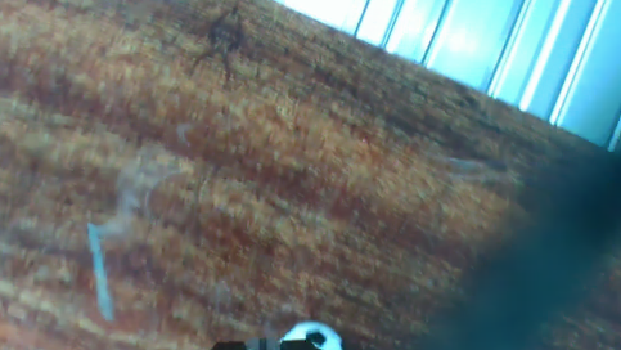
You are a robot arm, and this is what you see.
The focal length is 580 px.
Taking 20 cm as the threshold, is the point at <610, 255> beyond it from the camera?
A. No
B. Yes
B
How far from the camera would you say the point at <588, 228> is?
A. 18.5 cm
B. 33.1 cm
B
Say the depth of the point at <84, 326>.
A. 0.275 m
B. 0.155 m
A
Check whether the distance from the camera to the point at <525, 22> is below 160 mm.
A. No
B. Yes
A
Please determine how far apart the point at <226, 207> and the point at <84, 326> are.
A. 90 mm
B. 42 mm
A
